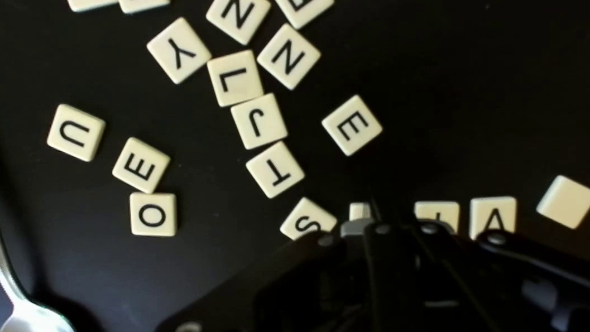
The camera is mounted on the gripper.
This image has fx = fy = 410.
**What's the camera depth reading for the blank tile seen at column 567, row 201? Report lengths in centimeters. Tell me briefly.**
Close to 17.5cm.

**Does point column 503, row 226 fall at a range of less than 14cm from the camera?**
No.

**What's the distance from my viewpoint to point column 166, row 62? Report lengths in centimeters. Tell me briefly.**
About 16.7cm.

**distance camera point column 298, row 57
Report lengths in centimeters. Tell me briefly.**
About 16.4cm from the camera.

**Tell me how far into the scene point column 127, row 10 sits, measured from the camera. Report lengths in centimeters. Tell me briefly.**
16.3cm.

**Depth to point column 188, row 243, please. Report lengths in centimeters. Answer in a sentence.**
Its depth is about 18.7cm.

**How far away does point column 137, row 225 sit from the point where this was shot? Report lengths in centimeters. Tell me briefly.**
Approximately 18.4cm.

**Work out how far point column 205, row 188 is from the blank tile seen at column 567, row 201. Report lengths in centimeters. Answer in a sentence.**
It's about 15.8cm.

